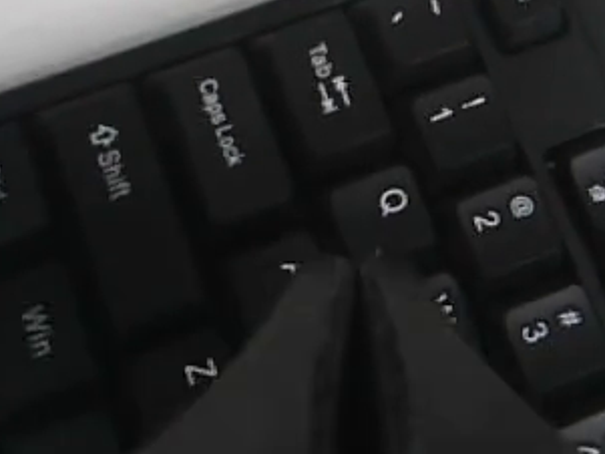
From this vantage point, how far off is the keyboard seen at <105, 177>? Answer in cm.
~16 cm
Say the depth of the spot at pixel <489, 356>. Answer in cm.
~16 cm
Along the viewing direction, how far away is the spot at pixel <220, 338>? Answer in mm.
~159 mm
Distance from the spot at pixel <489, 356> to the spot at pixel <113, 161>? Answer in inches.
~3 in
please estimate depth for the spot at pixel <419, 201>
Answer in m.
~0.16 m
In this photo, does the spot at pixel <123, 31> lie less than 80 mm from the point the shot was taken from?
no
